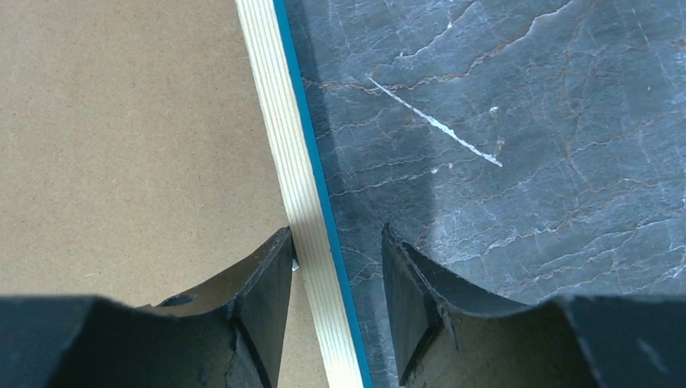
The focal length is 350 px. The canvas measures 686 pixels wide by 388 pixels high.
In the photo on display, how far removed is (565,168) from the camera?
145 millimetres

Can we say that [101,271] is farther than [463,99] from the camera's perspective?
Yes

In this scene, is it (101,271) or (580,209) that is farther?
(101,271)

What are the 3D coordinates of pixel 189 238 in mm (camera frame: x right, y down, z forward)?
(-70, 20, 162)

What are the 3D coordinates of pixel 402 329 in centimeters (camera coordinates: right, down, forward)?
(1.6, 3.5, 9.1)

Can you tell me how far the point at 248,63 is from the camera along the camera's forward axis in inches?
5.86

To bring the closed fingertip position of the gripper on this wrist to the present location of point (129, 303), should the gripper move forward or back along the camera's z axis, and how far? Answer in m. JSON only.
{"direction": "forward", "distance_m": 0.021}

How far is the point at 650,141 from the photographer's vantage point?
5.52 inches

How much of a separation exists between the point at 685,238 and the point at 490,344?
157mm

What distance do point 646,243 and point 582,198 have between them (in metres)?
0.033

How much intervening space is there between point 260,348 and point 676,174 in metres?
0.172

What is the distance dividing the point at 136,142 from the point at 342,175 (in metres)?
0.096

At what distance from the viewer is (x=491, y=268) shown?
154 mm

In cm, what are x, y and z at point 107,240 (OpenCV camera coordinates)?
(-11.2, 2.2, 16.7)

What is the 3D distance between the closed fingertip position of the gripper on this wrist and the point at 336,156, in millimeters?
35

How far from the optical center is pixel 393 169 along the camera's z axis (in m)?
0.153

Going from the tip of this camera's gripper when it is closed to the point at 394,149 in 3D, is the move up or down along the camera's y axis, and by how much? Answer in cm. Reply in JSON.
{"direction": "up", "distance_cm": 3.7}

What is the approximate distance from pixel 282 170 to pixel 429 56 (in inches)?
3.05

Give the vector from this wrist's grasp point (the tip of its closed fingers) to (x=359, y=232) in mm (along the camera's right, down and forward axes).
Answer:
(10, 0, 9)

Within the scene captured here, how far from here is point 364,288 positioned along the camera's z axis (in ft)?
0.532

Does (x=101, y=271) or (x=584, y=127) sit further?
(x=101, y=271)

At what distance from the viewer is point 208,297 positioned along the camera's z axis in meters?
0.076

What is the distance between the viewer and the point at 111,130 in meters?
0.160

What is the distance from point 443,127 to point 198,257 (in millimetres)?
126

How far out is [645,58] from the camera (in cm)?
13.7
